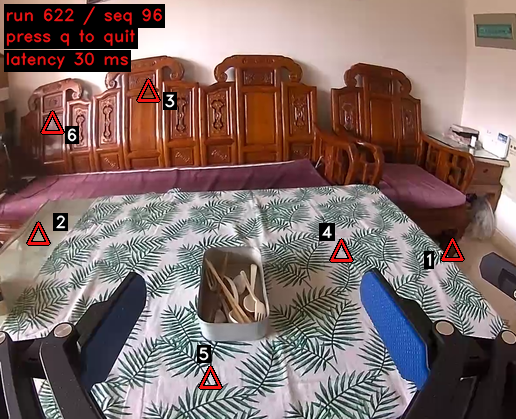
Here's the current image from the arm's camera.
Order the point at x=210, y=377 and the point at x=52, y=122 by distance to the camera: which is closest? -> The point at x=210, y=377
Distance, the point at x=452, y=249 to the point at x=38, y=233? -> 202.1 cm
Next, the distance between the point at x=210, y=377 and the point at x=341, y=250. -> 44.2 cm
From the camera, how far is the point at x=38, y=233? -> 66.4 cm
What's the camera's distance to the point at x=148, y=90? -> 138.4 cm
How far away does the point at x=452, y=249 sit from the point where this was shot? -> 129.6 cm
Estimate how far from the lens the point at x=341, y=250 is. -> 65.2 cm
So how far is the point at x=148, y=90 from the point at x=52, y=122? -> 76.5 cm
